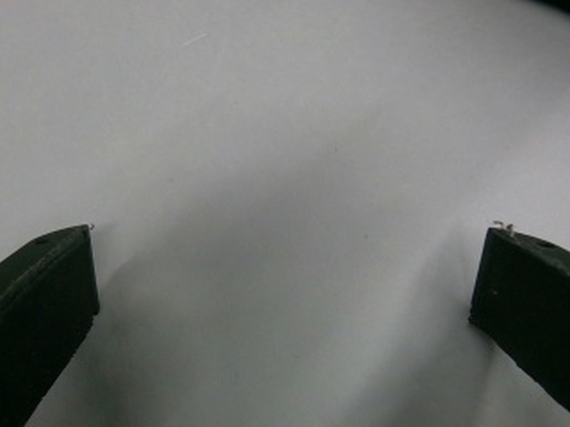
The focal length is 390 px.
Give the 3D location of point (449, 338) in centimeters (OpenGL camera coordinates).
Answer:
(4.8, -3.7, -11.7)

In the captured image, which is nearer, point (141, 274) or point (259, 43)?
point (141, 274)

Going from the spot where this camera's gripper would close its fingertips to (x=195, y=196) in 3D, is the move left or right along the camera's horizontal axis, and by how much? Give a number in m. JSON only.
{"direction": "left", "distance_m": 0.029}

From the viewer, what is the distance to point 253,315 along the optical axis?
0.374 ft

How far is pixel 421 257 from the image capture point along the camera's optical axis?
0.127 m

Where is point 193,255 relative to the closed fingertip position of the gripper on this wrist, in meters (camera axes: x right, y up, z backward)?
(-0.028, -0.006, -0.006)

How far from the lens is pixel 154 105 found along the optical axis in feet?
0.467

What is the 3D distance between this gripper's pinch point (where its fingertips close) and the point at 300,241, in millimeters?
11

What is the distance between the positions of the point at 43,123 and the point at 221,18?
0.277 feet

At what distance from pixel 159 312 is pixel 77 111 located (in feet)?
0.270

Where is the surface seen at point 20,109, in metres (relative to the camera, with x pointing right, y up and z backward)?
(-0.099, 0.039, -0.135)

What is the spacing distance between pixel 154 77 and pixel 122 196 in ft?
0.178

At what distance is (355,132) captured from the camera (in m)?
0.145

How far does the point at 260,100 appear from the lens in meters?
0.147

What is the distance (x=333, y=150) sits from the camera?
0.462ft

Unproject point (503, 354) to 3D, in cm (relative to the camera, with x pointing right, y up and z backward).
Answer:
(6.2, -4.1, -11.6)

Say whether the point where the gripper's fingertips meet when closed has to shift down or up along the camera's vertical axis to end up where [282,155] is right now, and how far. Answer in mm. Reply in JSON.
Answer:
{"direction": "up", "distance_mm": 28}

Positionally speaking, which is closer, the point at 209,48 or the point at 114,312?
the point at 114,312

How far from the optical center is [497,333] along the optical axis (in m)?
0.092

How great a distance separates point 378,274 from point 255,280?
0.125 ft

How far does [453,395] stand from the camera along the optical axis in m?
0.111

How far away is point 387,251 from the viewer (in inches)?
4.98

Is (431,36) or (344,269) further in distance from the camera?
(431,36)

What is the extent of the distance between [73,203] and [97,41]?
0.241 feet
